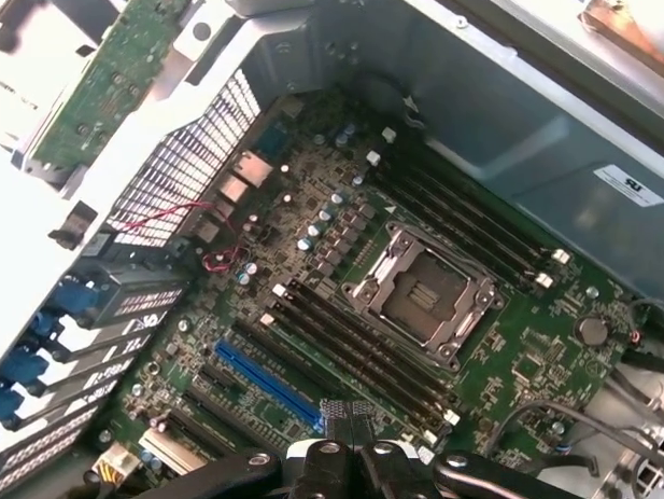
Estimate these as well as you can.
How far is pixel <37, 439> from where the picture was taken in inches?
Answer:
I'd say 9.3 inches.
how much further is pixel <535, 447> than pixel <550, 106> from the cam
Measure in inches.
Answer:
Pixel <535, 447> sits 4.7 inches further back.
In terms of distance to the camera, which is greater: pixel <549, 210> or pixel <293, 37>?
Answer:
Pixel <549, 210>, I'd say.
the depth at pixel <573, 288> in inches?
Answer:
Roughly 12.3 inches from the viewpoint.
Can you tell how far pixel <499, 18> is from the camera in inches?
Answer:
6.6 inches or so.
